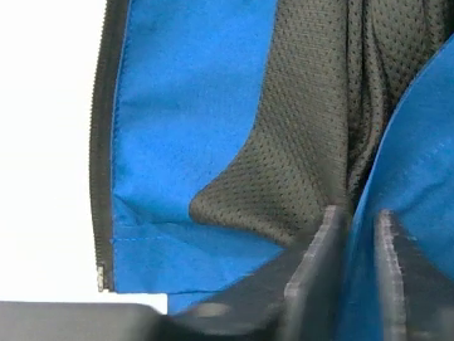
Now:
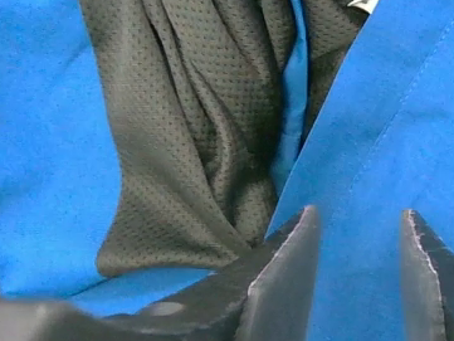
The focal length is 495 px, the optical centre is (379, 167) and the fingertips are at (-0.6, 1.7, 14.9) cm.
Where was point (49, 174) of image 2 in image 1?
[191, 100]
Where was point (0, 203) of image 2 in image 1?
[142, 110]
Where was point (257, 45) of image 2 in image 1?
[443, 29]
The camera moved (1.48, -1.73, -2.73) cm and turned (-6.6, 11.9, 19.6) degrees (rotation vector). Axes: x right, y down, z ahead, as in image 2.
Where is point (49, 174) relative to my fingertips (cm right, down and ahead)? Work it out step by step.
Same point in image 1: (191, 100)
Lens distortion: small
With the camera's turn undone = (191, 100) rotated by (6.6, -11.9, -19.6) degrees = (35, 126)
Shift in y = 126 - 174 = -48 px
Pixels from centre = 126 - 167 = -41 px
Depth = (focal length · move down - pixels from centre · move ahead) / shift = (495 · (-1.73) - (-41) · (-2.73)) / (-48) = (-856.35 - 111.93) / (-48) = -968.28 / (-48) = 20.2 cm
Right of the camera = (x - centre x) · depth / focal length = (49 - 379) · 20.2 / 495 = -13.5 cm
Down from the camera = (y - centre y) · depth / focal length = (174 - 167) · 20.2 / 495 = 0.3 cm
From the fingertips = (right, down, depth) - fingertips = (-13.5, 0.3, 20.2) - (-0.6, 1.7, 14.9) = (-12.9, -1.4, 5.3) cm
Would the fingertips close on that exact spot? no
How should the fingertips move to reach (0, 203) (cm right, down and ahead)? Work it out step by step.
Same point in image 1: (142, 110)
Lens distortion: small
With the camera's turn undone = (142, 110) rotated by (6.6, -11.9, -19.6) degrees = (-20, 156)
Shift in y = 156 - 203 = -47 px
Pixels from centre = 156 - 167 = -11 px
Depth = (focal length · move down - pixels from centre · move ahead) / shift = (495 · (-1.73) - (-11) · (-2.73)) / (-47) = (-856.35 - 30.03) / (-47) = -886.38 / (-47) = 18.9 cm
Right of the camera ≈ -14.7 cm
Down from the camera ≈ 1.4 cm
From the fingertips = (right, down, depth) - fingertips = (-14.7, 1.4, 18.9) - (-0.6, 1.7, 14.9) = (-14.1, -0.3, 4.0) cm
Would the fingertips close on that exact spot? no
